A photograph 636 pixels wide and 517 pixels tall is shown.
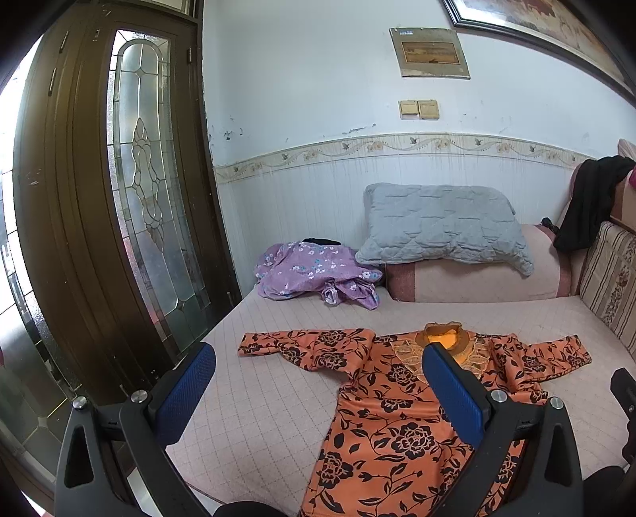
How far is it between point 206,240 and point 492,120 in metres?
1.51

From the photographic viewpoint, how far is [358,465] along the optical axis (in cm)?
29.9

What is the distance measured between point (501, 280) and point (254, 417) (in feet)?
2.75

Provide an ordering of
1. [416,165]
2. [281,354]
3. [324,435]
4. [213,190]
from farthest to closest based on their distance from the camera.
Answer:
[213,190], [416,165], [281,354], [324,435]

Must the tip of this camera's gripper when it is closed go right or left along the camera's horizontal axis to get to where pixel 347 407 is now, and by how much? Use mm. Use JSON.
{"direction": "right", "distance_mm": 60}

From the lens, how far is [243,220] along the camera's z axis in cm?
137.9

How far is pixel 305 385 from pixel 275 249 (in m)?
0.81

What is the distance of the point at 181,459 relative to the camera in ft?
1.01

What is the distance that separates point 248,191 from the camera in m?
1.31

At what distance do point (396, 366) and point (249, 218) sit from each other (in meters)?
1.18

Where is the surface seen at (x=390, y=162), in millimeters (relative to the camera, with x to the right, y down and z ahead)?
(339, -494, 1008)

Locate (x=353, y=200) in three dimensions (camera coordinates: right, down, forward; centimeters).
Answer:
(17.9, -33.9, 114.5)

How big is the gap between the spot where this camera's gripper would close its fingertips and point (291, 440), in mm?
366

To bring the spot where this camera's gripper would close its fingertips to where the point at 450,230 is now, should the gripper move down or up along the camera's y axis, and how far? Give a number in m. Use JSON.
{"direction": "up", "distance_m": 0.166}

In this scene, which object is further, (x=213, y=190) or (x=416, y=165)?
(x=213, y=190)

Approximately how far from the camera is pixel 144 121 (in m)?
0.69

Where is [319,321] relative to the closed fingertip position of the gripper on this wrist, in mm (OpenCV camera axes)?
(8, 123, 606)

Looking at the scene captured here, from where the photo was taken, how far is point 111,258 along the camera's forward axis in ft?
2.07

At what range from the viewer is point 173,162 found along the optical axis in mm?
892

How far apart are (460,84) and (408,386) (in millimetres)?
1209

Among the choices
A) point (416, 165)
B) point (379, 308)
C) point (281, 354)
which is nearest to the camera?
point (281, 354)

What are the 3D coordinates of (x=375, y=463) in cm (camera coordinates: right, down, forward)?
(9.5, 31.5, 29.8)

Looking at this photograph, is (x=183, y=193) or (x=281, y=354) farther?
(x=183, y=193)

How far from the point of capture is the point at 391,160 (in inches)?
39.47

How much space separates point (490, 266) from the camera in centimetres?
67.1

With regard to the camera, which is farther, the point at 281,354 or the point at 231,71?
the point at 231,71

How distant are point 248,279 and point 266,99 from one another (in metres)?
1.03
